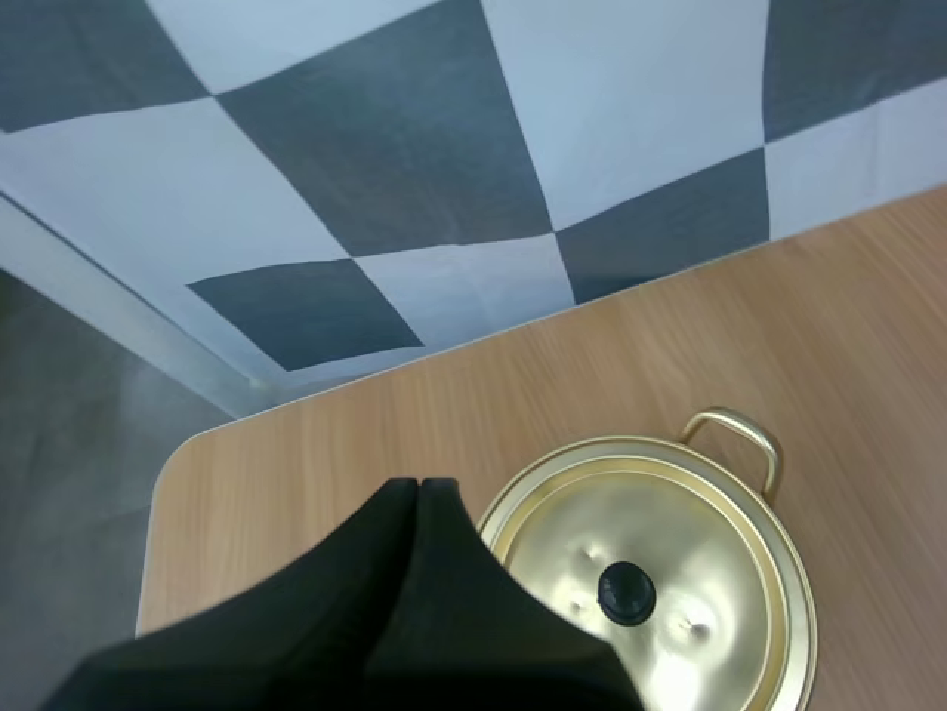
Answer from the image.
(1) Which vertical rule-of-thirds line is the black round knob nearer to: right or left?
Solution: right
(2) Scanning this image left to right, as in English, would you reach the black round knob after or before the centre?
Solution: after
